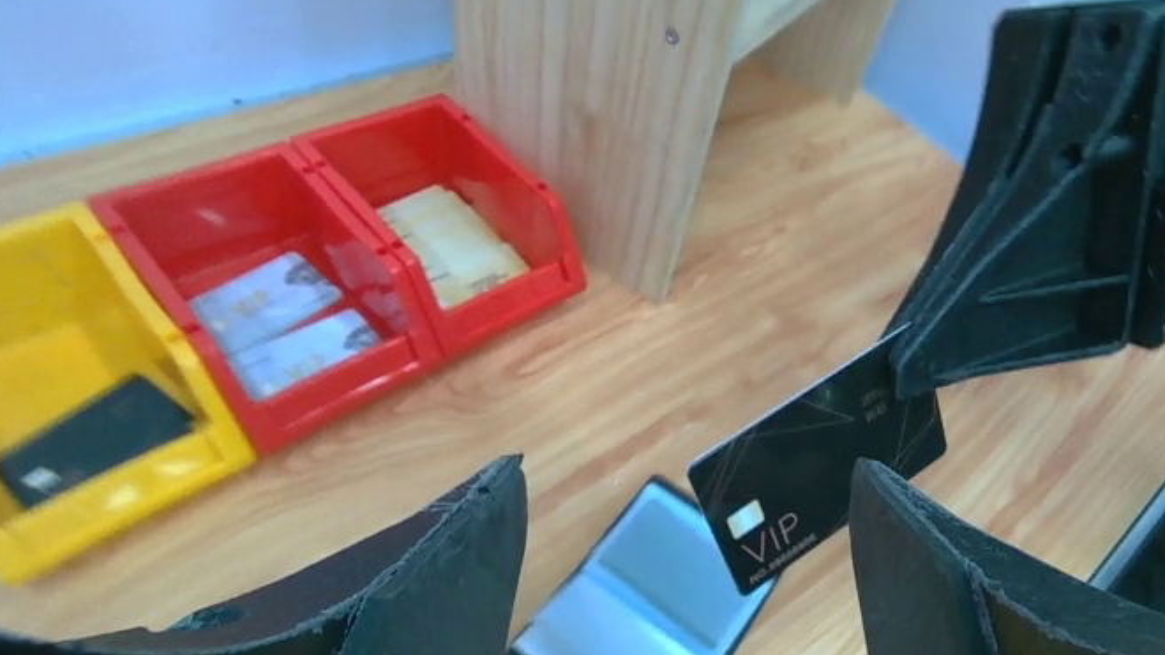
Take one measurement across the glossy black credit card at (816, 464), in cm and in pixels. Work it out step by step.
Physical size: about 7.7 cm
Edges: (711, 533), (922, 397)
Size in pixels = sqrt((922 - 711)^2 + (533 - 397)^2) = 251 px
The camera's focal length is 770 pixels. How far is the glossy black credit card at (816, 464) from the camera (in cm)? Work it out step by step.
Depth = focal length * physical size / size in pixels = 770 * 7.7 / 251 = 23.6 cm
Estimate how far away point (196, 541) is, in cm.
41.5
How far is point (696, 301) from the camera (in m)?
0.607
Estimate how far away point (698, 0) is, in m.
0.414
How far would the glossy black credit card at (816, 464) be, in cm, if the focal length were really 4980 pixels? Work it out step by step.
Depth = focal length * physical size / size in pixels = 4980 * 7.7 / 251 = 152.8 cm
